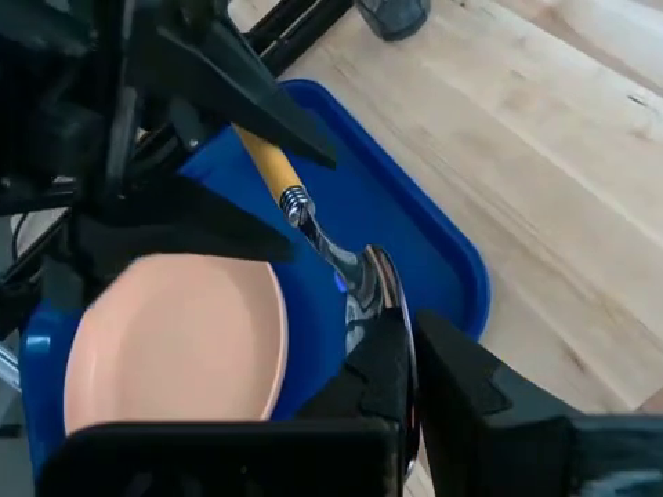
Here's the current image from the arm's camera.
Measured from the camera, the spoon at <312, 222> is 5.8 inches away.
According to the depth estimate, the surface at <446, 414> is 2.8 inches from the camera.
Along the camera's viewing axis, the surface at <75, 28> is 6.3 inches out.
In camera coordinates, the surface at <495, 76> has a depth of 15.4 inches.
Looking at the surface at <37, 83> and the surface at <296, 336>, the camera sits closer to the surface at <37, 83>.
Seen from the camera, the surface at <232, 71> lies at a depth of 6.6 inches.
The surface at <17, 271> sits 23.6 inches from the camera.
